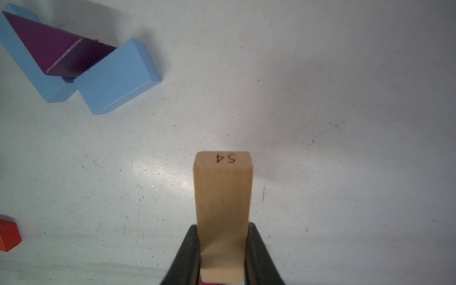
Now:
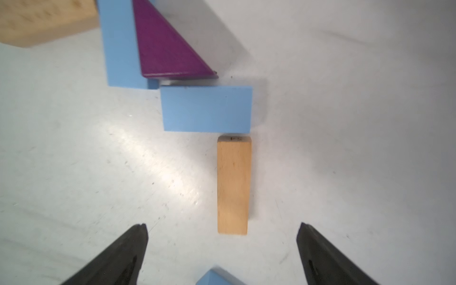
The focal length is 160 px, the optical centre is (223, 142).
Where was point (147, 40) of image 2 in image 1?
[34, 44]
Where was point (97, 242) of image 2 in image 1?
[108, 242]
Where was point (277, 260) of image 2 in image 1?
[258, 196]
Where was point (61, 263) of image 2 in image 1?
[95, 272]
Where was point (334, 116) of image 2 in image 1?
[225, 25]
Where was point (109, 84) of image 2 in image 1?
[43, 98]
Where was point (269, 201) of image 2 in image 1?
[217, 139]
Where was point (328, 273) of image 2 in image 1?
on the gripper
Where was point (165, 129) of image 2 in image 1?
[93, 112]
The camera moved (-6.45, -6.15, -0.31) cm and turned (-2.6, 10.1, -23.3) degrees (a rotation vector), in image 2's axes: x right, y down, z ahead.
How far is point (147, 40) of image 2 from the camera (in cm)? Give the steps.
In image 1: (34, 44)
Lens distortion: small, but non-square pixels can throw off triangulation
Depth ≈ 8.2 cm
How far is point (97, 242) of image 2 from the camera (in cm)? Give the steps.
In image 1: (108, 242)
Lens distortion: small, but non-square pixels can throw off triangulation
Depth ≈ 16.1 cm
